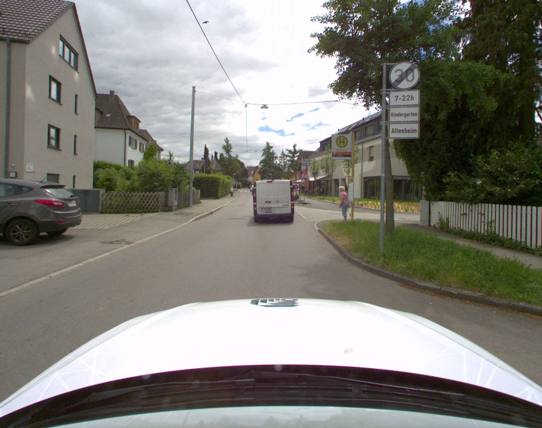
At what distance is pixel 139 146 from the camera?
3965cm

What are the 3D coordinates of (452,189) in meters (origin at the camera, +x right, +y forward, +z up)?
(6.04, 9.70, 0.83)

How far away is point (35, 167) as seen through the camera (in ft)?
49.5

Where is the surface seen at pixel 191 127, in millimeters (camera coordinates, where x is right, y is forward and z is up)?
(-5677, 20251, 6112)

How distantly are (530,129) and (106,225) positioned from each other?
16.0m

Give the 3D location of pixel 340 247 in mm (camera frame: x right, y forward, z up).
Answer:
(1639, 6958, -765)

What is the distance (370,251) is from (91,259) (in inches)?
239

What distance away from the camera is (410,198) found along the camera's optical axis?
32785mm

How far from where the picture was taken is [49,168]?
16.5 metres

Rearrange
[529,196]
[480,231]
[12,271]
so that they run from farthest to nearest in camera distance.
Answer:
[480,231] → [529,196] → [12,271]

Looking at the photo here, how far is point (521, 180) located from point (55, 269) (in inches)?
423

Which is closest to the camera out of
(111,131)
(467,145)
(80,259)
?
(80,259)

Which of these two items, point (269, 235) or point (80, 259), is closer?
point (80, 259)

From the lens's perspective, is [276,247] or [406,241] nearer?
[406,241]

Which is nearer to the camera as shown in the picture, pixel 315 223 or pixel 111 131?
pixel 315 223

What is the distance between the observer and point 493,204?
870 centimetres

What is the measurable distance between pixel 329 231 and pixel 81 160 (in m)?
19.9

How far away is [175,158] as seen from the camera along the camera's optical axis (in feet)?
63.4

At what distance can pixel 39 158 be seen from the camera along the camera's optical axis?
15355mm

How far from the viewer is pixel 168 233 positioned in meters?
10.7

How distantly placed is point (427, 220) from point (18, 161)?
755 inches

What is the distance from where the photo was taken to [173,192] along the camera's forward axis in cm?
1670

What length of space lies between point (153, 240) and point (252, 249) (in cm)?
359
